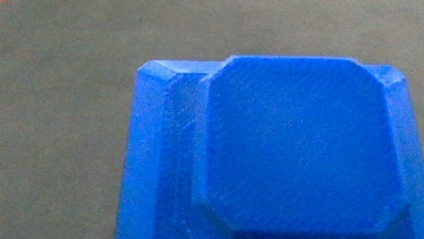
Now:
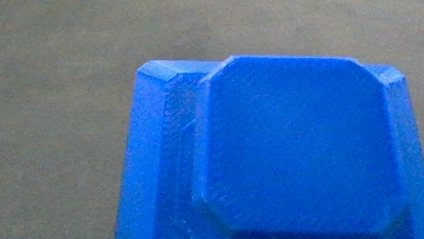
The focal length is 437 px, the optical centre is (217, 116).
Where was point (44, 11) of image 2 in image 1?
[113, 8]
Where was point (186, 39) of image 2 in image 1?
[251, 41]
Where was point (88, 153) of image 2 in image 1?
hidden
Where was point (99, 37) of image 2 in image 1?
[167, 36]
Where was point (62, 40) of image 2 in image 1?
[133, 38]
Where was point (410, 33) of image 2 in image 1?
out of view
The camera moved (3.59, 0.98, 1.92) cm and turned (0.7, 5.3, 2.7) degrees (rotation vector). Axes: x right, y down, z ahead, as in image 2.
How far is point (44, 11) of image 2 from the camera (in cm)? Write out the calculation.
Match in image 1: (113, 8)
Lens distortion: small
Without the rotation = (113, 8) rotated by (-0.7, -5.3, -2.7) degrees = (65, 17)
Parallax in x = 65 − 44 = 21 px
Pixels from centre = 65 − 217 = -152 px
Depth = (focal length × move right − pixels from centre × move ahead) / parallax = (437 × 3.59 − (-152) × 1.92) / 21 = (1568.83 − (-291.84)) / 21 = 1860.67 / 21 = 88.6 cm
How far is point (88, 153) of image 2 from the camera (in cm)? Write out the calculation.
Match in image 1: hidden, so can't triangulate
Estimated depth ≈ 47.8 cm
